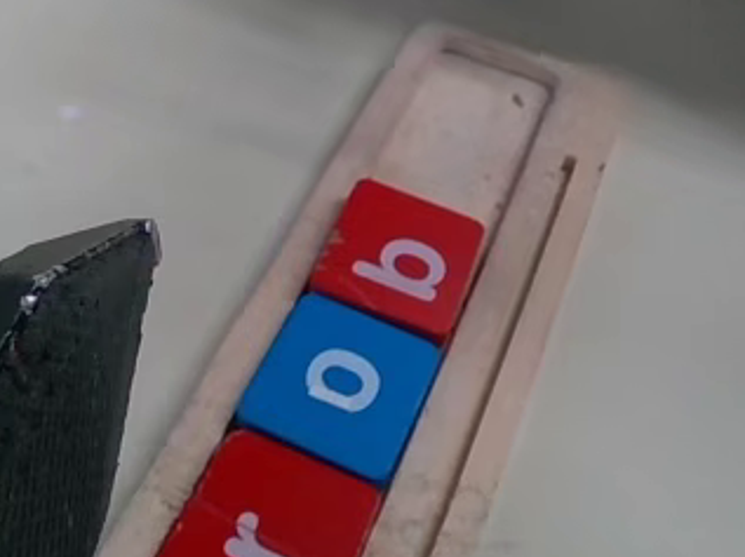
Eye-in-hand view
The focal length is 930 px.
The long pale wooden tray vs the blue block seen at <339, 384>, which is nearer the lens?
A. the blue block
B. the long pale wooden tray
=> A
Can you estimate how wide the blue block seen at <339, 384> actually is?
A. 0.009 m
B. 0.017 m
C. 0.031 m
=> C
